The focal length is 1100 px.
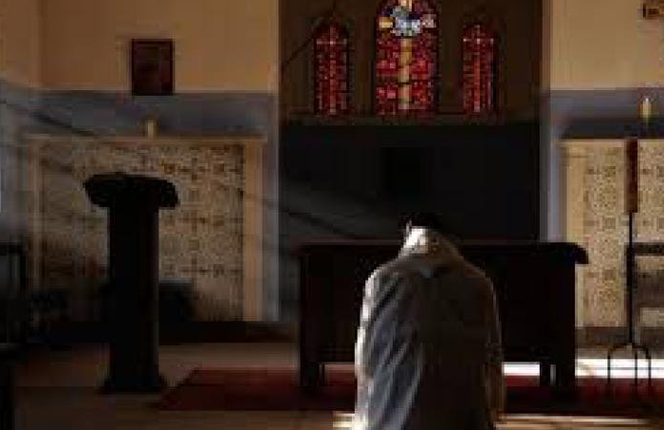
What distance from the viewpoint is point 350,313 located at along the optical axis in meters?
8.66

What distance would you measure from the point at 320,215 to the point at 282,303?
1199 mm

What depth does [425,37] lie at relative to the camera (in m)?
14.1

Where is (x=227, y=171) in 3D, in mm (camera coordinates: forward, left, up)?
(12787, 1221, 508)

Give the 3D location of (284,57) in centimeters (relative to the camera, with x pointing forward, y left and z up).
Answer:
(1360, 59, 195)

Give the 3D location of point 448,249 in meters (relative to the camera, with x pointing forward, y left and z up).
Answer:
(6.20, -0.65, -0.19)

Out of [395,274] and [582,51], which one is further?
[582,51]

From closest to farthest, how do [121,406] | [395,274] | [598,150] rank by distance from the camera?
1. [395,274]
2. [121,406]
3. [598,150]

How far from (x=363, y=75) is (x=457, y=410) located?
8.71m

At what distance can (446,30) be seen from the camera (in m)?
14.0

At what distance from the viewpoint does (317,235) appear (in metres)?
13.5

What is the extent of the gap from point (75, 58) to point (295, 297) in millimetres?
3861

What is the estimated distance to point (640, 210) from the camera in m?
11.9

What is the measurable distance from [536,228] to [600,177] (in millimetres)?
1903

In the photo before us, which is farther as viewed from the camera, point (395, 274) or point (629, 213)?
point (629, 213)

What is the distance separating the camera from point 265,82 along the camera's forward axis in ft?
42.6

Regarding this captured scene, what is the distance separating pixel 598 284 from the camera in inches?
470

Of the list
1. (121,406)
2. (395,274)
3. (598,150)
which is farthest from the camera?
(598,150)

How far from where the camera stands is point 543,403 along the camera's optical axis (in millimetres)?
8332

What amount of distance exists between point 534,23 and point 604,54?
1.90m

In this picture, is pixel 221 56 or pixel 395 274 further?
pixel 221 56

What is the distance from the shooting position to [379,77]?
14077 millimetres

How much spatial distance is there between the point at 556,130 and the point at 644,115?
988 mm
